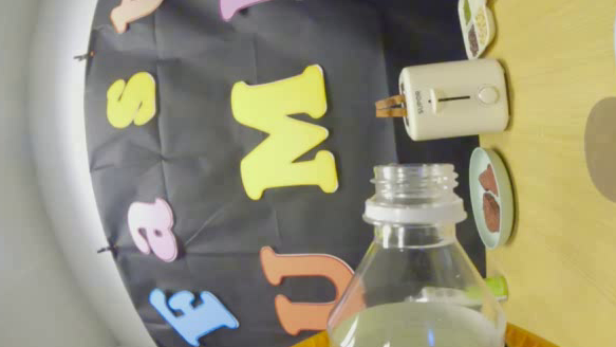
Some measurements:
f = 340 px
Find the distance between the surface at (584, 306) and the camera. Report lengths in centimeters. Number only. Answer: 28.1
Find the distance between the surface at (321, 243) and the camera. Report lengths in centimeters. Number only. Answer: 91.8
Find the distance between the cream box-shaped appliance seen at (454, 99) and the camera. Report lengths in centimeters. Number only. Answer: 46.1
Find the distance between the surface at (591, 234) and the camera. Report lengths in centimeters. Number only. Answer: 27.8
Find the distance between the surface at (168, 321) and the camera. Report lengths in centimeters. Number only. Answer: 118.5
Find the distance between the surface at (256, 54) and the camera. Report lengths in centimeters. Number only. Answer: 87.7
